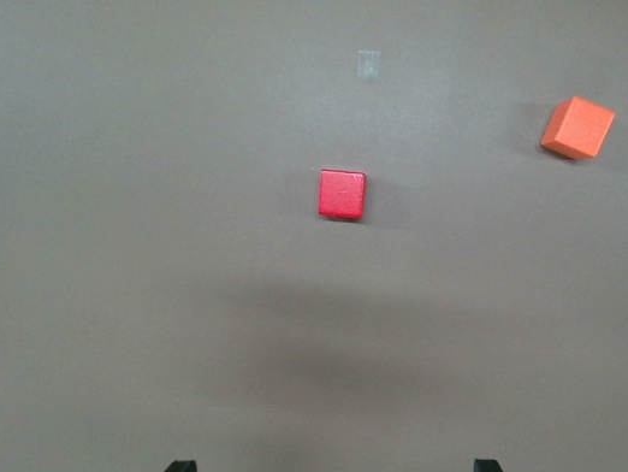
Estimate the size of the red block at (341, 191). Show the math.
Real size ≈ 5.4 cm
Edge pixels: (339, 219), (343, 169)
Size in the image = √((343 − 339)² + (219 − 169)²) = 50 px
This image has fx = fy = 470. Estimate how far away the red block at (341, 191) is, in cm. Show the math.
Depth = focal length × real size / size in the image = 470 × 5.4 / 50 = 50.8 cm
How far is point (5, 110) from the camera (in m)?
0.550
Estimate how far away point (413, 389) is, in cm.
61.5
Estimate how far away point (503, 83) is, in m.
0.527
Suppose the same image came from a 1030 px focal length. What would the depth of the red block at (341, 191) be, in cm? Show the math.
Depth = focal length × real size / size in the image = 1030 × 5.4 / 50 = 111.2 cm
